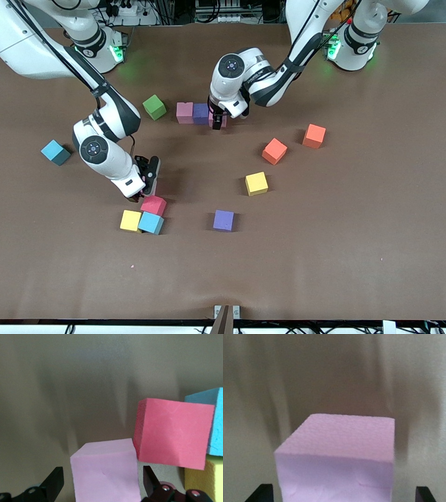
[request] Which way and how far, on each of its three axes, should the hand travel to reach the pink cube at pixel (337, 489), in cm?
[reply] left 0.1 centimetres / up 2.6 centimetres / back 4.3 centimetres
